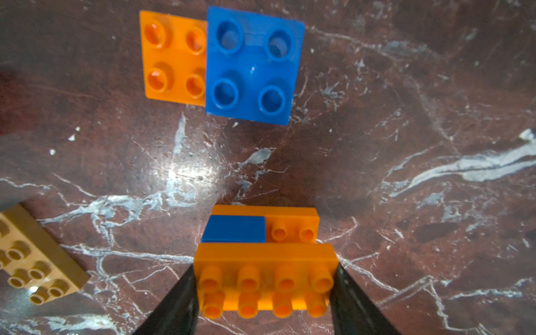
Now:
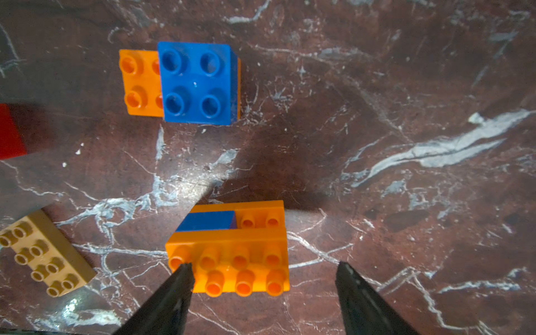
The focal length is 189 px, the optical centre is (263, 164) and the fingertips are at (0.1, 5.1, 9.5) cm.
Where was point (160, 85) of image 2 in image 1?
[198, 65]
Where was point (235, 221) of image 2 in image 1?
[266, 230]
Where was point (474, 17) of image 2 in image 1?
out of view
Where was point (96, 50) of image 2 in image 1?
[103, 7]
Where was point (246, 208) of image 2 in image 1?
[277, 214]
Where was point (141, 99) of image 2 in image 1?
[166, 80]
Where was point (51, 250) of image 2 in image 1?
[34, 253]
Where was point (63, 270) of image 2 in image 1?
[50, 275]
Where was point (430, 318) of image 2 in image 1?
[437, 321]
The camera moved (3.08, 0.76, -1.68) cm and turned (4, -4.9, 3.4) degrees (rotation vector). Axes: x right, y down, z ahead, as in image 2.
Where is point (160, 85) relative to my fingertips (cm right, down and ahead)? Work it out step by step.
Match in image 1: (198, 65)
Lens distortion: small
Without the rotation = (198, 65) rotated by (-4, 4.9, -3.4) degrees = (212, 87)
Disparity in x = 212 - 160 = 52 px
Pixels from centre = 212 - 263 = -51 px
Depth = (focal length * move right - pixels from centre * move ahead) / disparity = (189 * 3.08 - (-51) * (-1.68)) / 52 = (582.12 - 85.68) / 52 = 496.44 / 52 = 9.5 cm
Right of the camera ~ -5.2 cm
Down from the camera ~ -3.7 cm
From the fingertips = (right, down, depth) - fingertips = (-5.2, -3.7, 9.5) - (0.1, 5.1, 9.5) = (-5.3, -8.8, 0.0) cm
Between the fingers? no
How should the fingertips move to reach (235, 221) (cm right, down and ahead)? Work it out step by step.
Match in image 1: (266, 230)
Lens distortion: small
Without the rotation = (266, 230) rotated by (-4, 4.9, -3.4) degrees = (287, 245)
Disparity in x = 287 - 235 = 52 px
Pixels from centre = 287 - 263 = 24 px
Depth = (focal length * move right - pixels from centre * move ahead) / disparity = (189 * 3.08 - 24 * (-1.68)) / 52 = (582.12 - (-40.32)) / 52 = 622.44 / 52 = 12.0 cm
Right of the camera ~ -1.8 cm
Down from the camera ~ 3.4 cm
From the fingertips = (right, down, depth) - fingertips = (-1.8, 3.4, 12.0) - (0.1, 5.1, 9.5) = (-1.9, -1.7, 2.5) cm
Between the fingers? no
